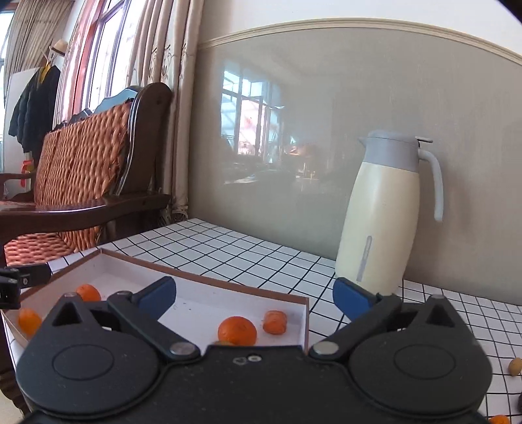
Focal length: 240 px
Tell me if the lumpy orange chunk would slide into a 1 cm opening without touching the sides.
A. No
B. Yes
A.
